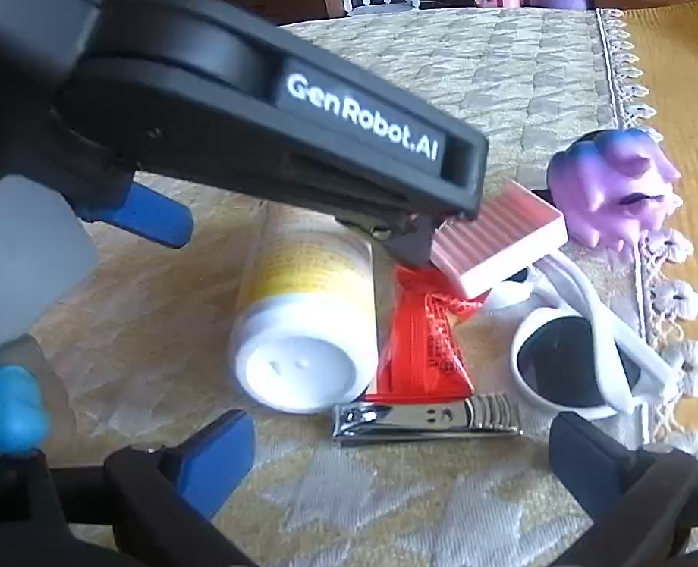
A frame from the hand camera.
### Could you tell me how far apart the metal nail clipper near column 429, row 419 and the purple toy near column 618, row 195 really are?
Around 4.2 inches.

### Could you tell me how far apart the red packet near column 421, row 351 and the spot at column 589, row 395 really are?
Around 2.1 inches.

### Could you tell me how far apart the spot at column 432, row 214 and the pink ribbed block near column 501, row 245 really are?
Around 2.8 inches.

